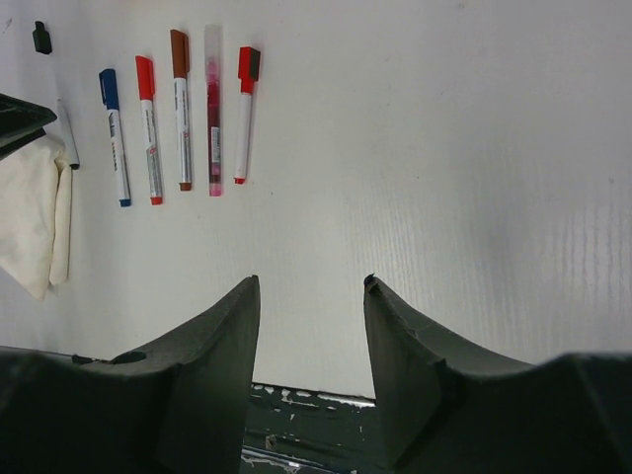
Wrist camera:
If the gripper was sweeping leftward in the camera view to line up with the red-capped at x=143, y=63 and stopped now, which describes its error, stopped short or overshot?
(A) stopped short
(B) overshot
A
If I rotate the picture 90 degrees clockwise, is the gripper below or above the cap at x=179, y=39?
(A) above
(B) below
B
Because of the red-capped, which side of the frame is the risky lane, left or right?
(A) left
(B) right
A
